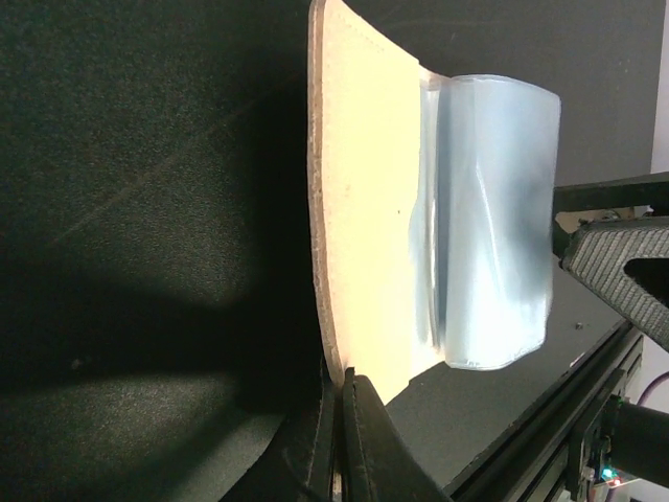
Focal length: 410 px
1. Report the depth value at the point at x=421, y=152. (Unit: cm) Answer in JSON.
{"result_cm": 12.5}
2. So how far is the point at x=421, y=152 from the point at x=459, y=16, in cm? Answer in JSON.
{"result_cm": 6.7}
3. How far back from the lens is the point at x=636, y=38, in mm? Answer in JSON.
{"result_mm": 394}
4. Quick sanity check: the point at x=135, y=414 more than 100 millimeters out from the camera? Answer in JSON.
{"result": false}
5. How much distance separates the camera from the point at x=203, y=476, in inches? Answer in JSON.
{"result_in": 3.5}
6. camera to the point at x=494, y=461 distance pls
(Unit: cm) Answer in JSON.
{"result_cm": 24.1}
